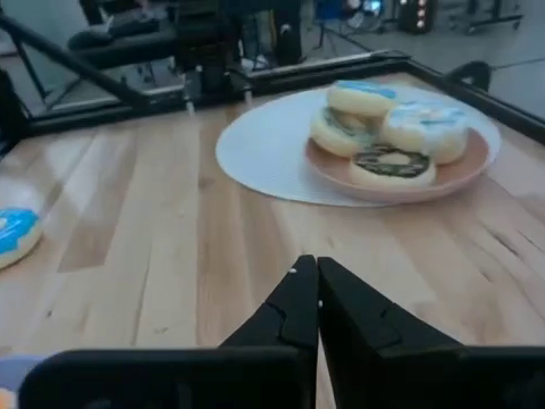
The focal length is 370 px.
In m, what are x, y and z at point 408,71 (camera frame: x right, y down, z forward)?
(0.258, -0.253, 0.695)

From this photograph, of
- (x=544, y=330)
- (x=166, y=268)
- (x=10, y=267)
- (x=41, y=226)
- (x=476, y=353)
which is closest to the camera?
(x=476, y=353)

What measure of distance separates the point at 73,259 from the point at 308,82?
514 millimetres

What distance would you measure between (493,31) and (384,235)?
4206 mm

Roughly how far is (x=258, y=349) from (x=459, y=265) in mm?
291

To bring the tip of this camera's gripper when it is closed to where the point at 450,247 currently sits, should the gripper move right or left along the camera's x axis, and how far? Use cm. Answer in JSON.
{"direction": "right", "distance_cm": 13.5}

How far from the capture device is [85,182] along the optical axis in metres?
0.487

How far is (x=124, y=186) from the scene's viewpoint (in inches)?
18.26

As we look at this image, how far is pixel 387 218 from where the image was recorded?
34.4cm

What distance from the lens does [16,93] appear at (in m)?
0.654

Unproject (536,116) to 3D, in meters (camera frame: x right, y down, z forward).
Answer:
(0.319, -0.106, 0.437)

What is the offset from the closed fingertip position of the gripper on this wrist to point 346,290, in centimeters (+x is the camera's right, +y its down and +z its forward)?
(0.4, 0.0, -2.7)

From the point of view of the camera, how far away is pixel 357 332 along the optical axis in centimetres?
6.7

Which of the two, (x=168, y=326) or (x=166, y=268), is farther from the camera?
(x=166, y=268)

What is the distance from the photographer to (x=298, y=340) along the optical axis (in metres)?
0.060

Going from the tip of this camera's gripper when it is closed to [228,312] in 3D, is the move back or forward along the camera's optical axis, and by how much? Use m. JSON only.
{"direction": "forward", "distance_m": 0.169}

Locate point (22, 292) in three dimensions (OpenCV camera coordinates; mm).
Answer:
(-220, 77, 326)

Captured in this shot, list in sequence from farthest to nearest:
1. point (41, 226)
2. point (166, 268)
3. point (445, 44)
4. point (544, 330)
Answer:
point (445, 44) → point (41, 226) → point (166, 268) → point (544, 330)

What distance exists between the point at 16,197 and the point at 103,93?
1.172 ft

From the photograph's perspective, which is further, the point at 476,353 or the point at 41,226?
the point at 41,226

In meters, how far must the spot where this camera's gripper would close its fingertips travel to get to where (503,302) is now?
0.211

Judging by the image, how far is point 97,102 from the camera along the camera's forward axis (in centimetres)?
71.4

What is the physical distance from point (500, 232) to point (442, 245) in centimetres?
5.3

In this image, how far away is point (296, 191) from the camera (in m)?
0.398

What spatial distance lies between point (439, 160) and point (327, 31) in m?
3.940

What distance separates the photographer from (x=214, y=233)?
1.188 feet

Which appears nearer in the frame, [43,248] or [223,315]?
[223,315]
